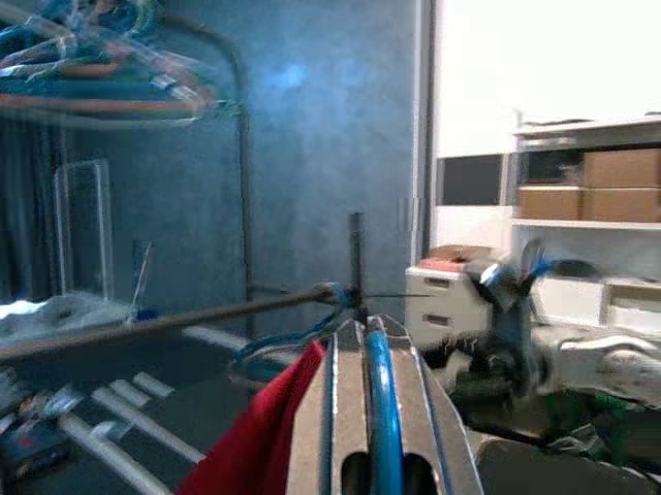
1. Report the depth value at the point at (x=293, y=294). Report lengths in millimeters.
851
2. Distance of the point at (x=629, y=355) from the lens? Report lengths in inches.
16.0
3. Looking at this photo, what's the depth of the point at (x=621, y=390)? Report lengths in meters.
0.415
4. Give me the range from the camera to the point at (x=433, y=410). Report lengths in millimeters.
76
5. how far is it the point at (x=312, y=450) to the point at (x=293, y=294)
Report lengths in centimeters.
78.7
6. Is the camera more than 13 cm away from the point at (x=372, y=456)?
No.
